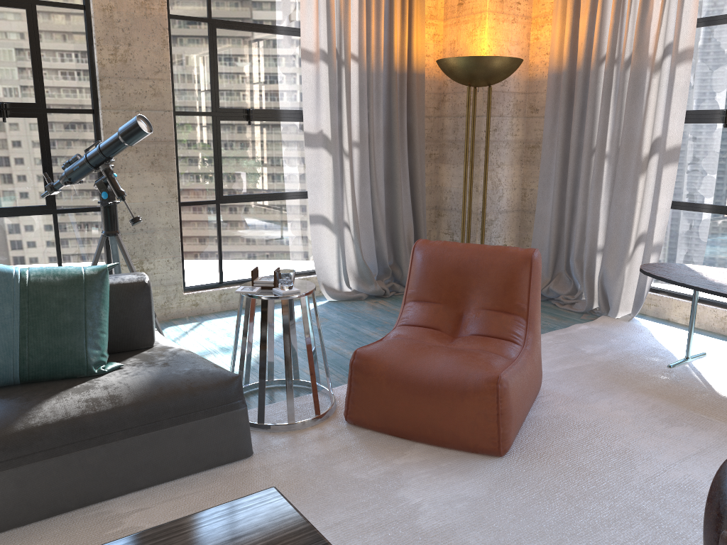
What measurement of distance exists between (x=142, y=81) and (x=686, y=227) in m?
3.84

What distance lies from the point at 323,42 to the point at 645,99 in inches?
90.7

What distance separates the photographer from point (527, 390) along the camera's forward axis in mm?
2829

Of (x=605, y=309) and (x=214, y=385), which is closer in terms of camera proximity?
(x=214, y=385)

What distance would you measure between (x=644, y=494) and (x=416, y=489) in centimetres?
86

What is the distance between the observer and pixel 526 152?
5.46m

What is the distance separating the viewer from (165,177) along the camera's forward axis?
4.30 meters

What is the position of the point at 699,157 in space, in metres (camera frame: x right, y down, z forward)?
(2.30, -0.78, 4.30)

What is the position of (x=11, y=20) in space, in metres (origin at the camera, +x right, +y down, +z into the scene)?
(-2.07, -1.48, 3.70)

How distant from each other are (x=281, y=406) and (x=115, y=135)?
172 centimetres

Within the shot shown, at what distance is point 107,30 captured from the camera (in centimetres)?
393

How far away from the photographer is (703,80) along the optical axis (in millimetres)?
4223

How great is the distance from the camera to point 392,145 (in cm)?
504

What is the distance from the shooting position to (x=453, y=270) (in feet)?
10.5

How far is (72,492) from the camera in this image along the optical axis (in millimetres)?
2211

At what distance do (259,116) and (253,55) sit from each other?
430mm

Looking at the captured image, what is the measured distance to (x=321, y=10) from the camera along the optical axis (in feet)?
15.1

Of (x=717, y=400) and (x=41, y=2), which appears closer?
(x=717, y=400)

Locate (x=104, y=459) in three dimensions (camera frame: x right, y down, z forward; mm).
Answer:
(-930, 670, 2256)

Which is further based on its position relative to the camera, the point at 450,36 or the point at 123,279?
the point at 450,36

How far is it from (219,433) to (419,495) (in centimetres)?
82

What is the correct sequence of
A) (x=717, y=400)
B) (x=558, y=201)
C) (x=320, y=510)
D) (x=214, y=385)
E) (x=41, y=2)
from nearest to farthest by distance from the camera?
1. (x=320, y=510)
2. (x=214, y=385)
3. (x=717, y=400)
4. (x=41, y=2)
5. (x=558, y=201)

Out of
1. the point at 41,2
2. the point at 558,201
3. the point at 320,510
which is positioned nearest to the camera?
the point at 320,510
